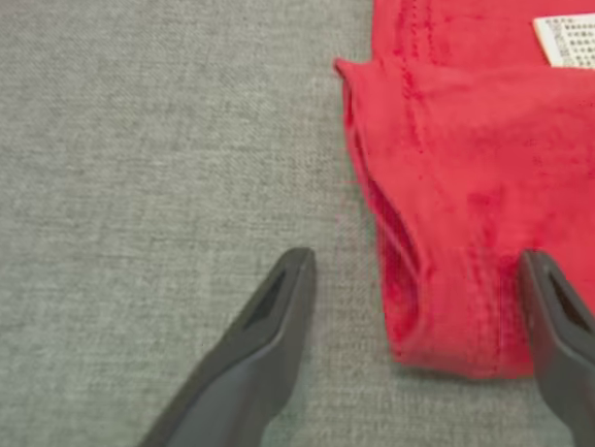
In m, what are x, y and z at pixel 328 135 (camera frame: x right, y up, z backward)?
(0.008, 0.022, -0.125)

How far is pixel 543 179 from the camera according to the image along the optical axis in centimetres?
10.8

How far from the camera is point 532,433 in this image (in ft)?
0.289

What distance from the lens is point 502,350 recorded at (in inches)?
3.67

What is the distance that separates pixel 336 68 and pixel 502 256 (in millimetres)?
61

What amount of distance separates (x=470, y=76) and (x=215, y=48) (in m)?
0.069

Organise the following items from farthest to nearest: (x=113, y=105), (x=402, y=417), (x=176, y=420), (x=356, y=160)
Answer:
(x=113, y=105)
(x=356, y=160)
(x=402, y=417)
(x=176, y=420)

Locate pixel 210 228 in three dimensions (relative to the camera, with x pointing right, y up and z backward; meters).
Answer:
(-0.018, -0.001, -0.116)

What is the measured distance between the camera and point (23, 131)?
13.5 cm

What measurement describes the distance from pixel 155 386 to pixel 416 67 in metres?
0.094

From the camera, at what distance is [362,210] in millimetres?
114

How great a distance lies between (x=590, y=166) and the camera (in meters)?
0.108

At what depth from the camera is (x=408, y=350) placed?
0.092 m

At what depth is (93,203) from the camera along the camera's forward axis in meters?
0.122

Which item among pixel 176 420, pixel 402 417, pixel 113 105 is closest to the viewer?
pixel 176 420

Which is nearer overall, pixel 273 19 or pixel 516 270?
pixel 516 270

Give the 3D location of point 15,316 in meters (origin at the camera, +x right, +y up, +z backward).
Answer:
(-0.055, -0.018, -0.111)

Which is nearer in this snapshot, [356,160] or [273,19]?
[356,160]

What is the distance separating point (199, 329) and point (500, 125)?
7.9 cm

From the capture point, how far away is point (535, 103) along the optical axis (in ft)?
0.372

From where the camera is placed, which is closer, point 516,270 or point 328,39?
point 516,270

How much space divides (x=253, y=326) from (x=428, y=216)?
4.2 cm

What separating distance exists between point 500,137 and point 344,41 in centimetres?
5.5
